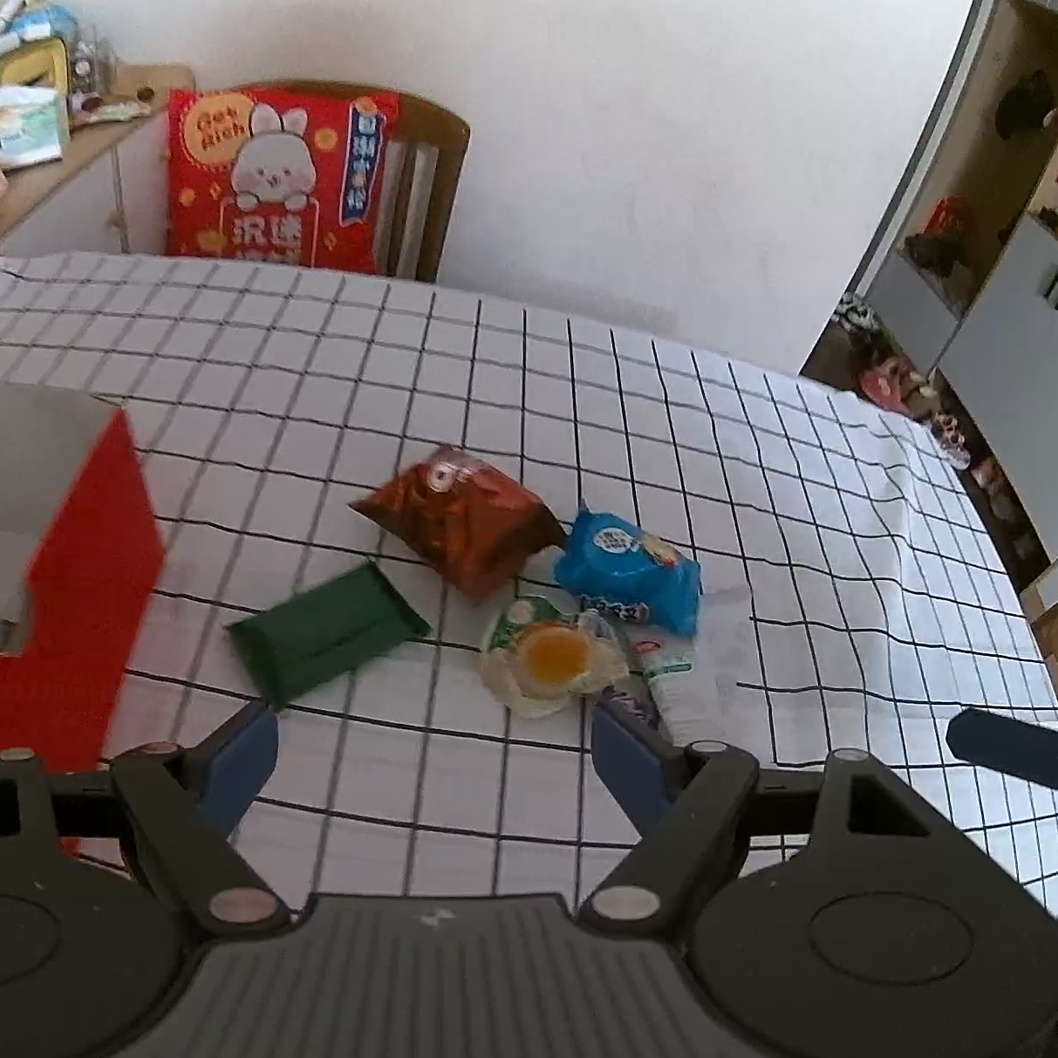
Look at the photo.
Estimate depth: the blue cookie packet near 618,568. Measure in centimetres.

Estimated at 33 cm.

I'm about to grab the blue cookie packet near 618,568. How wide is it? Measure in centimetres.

Somewhere near 5 cm.

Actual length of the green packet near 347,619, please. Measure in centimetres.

Roughly 8 cm.

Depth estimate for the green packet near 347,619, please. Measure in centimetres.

It's roughly 32 cm from the lens.

